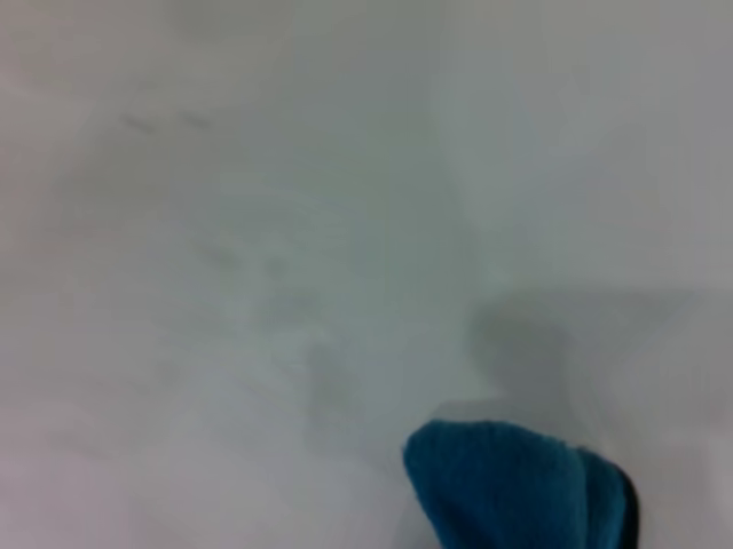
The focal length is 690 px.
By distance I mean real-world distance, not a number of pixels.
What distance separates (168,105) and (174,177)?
26 mm

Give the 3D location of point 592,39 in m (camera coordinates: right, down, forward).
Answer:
(0.084, -0.092, 0.270)

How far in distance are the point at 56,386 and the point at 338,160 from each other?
116mm

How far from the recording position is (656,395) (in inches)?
9.68

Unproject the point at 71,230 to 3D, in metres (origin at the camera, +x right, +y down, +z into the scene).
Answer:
(-0.096, -0.015, 0.222)

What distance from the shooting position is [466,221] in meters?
0.246

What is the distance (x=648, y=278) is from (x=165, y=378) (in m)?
0.172

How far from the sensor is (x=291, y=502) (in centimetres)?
21.8

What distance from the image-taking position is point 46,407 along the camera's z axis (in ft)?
0.693

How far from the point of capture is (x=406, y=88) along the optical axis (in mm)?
253

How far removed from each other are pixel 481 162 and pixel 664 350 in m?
0.094

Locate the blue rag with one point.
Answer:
[515,486]

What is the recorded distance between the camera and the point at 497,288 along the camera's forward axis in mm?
243

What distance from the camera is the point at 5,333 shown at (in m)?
0.213

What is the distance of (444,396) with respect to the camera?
0.233 meters
